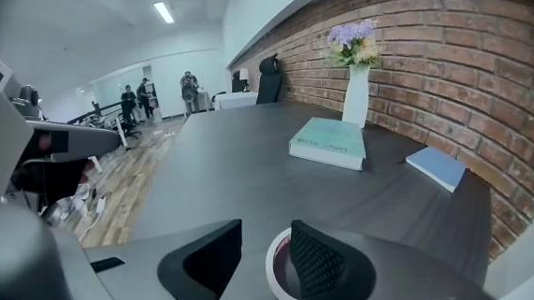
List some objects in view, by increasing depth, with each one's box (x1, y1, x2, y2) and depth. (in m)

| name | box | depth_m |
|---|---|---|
| teal book | [289, 118, 366, 170] | 0.311 |
| flower bouquet | [327, 21, 381, 128] | 0.344 |
| white vase | [342, 64, 370, 128] | 0.449 |
| black office chair | [256, 53, 282, 105] | 1.145 |
| white table | [215, 92, 258, 110] | 1.503 |
| black office chair | [232, 70, 247, 93] | 2.305 |
| black office chair | [181, 85, 197, 103] | 3.010 |

